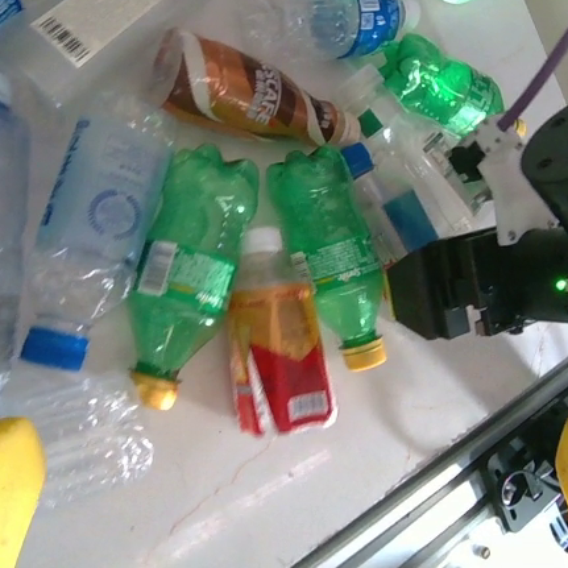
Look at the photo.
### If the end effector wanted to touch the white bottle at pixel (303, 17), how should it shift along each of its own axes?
0.6 centimetres right, then 6.2 centimetres up, then 37.0 centimetres forward

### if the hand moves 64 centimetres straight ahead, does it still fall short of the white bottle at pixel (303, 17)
No

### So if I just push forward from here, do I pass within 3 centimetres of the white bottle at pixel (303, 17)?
No

